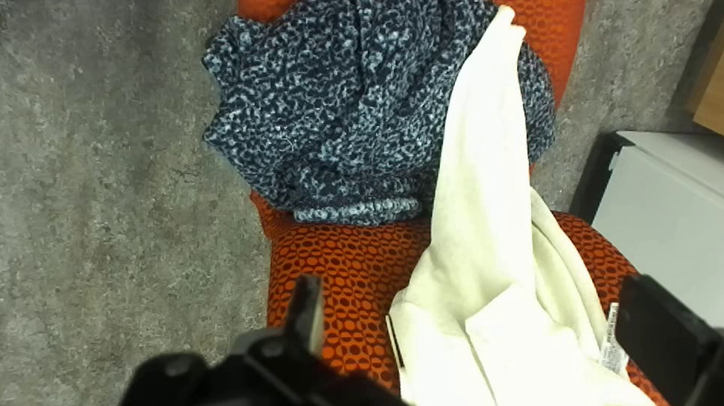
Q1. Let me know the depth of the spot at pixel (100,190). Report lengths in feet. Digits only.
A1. 4.3

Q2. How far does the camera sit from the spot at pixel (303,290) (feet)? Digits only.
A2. 0.5

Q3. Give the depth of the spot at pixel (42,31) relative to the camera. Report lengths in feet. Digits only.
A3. 3.7

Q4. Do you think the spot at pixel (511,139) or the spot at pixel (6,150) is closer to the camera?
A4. spot at pixel (511,139)

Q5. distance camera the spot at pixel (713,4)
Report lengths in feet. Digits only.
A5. 4.8

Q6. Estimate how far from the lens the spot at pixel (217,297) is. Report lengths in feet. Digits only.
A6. 5.1

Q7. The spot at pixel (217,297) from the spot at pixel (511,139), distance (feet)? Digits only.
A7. 3.6

